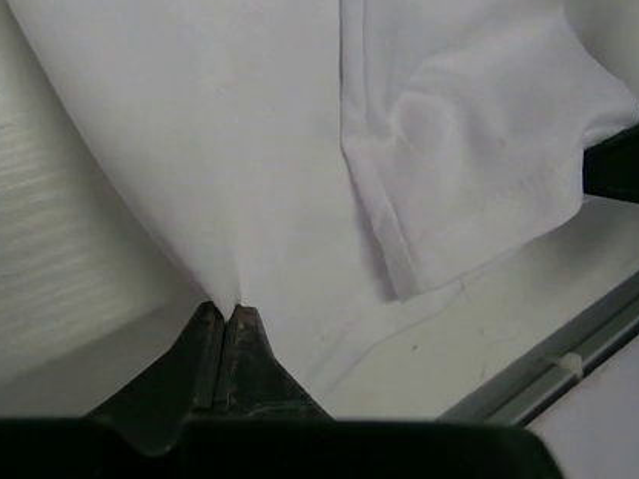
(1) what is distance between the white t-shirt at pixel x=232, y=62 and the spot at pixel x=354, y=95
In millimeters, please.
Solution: 42
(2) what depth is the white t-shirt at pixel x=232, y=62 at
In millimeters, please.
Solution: 163
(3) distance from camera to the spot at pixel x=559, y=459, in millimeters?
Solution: 305
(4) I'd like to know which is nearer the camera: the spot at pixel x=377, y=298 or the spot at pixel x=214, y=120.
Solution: spot at pixel x=214, y=120
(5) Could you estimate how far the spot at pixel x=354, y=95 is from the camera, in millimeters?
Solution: 187
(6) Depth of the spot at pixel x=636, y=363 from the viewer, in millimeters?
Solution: 339
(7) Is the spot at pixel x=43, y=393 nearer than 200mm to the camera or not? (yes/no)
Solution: Yes
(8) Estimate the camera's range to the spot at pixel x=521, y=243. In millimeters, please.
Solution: 208
